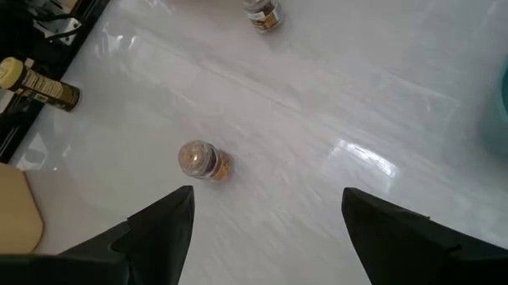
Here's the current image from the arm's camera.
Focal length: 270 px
Which half of the picture would contain the part of the teal bin at [494, 124], left or right, after a flip that keeps the top and bottom edges where they are?
Answer:
left
If the robot's rightward approach in the camera view was meant to end in line with the jar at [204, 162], which error did it make, overshot or stopped short?
Answer:
overshot
